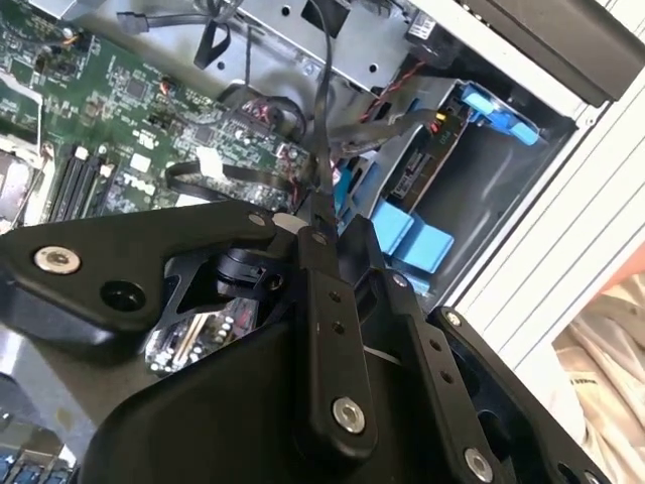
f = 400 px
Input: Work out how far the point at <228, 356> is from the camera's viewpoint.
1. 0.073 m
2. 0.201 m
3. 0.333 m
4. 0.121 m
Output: 1
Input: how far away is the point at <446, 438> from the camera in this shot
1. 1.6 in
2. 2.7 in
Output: 2
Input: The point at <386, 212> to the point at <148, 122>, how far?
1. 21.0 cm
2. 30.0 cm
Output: 1
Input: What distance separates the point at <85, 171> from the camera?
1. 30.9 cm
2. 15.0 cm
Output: 1
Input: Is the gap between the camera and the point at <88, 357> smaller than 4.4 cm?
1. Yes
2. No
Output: 2
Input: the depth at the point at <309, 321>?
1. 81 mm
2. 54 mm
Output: 1
